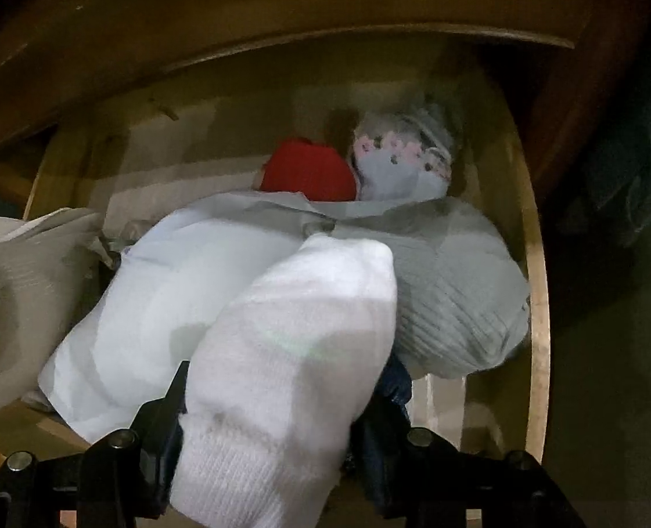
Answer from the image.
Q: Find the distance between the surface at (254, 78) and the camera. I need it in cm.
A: 26.2 cm
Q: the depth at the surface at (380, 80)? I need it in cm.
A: 26.5 cm
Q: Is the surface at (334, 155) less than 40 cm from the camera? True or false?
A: true
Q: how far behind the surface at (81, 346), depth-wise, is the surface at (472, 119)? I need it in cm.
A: 10.4 cm
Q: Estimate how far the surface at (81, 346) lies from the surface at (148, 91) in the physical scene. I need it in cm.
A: 23.8 cm
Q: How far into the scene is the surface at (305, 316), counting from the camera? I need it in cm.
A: 9.4 cm
